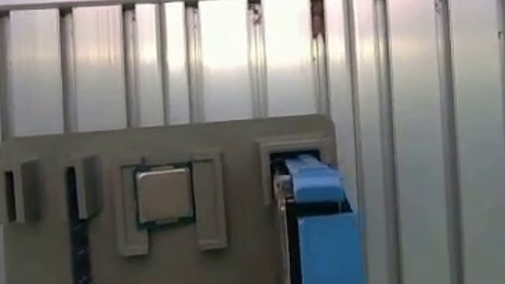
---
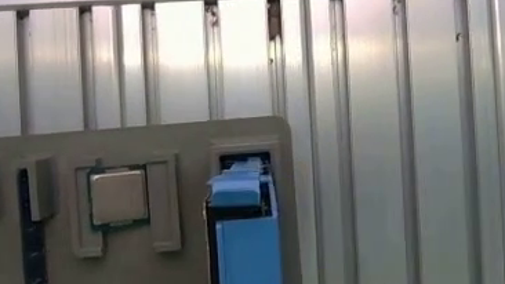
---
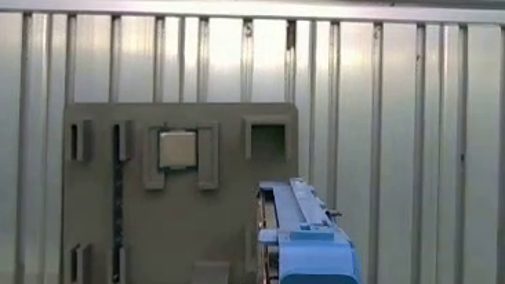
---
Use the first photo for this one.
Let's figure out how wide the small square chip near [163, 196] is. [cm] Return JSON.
{"answer_cm": 3.2}
